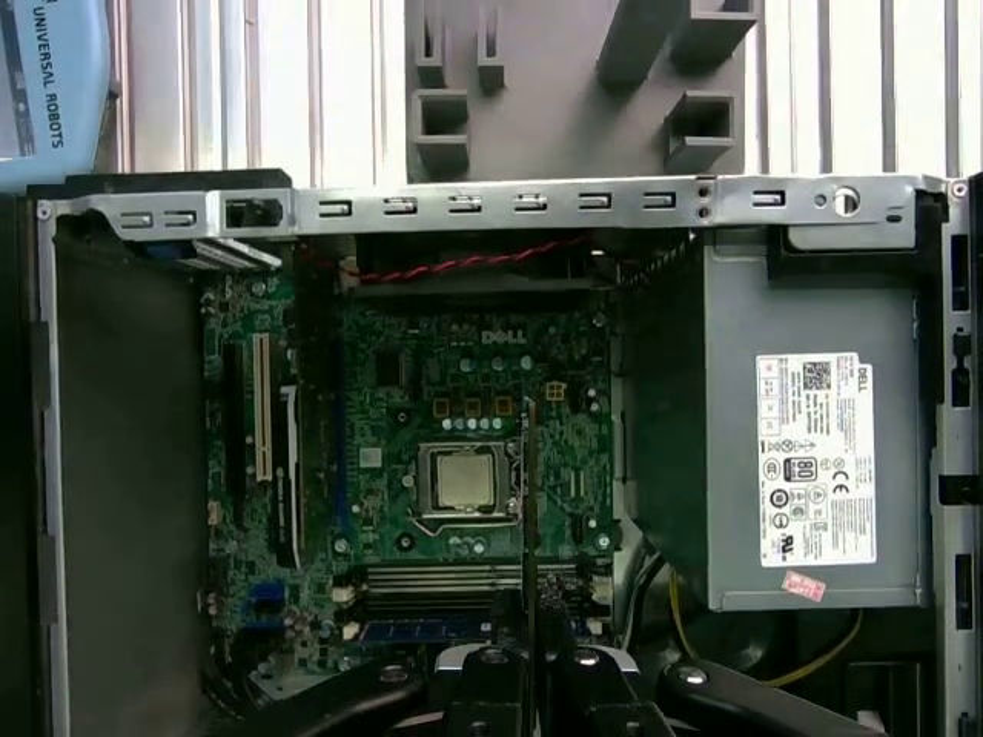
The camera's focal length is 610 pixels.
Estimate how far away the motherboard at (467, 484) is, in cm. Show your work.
True size ≈ 24.1 cm
Edge pixels: (207, 486), (611, 484)
Size in pixels = sqrt((611 - 207)^2 + (486 - 484)^2) = 404 px
Distance = focal length * true size / size in pixels = 610 * 24.1 / 404 = 36.4 cm
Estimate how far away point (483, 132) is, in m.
0.37
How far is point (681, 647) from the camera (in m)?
0.34
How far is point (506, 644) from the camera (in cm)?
13.1
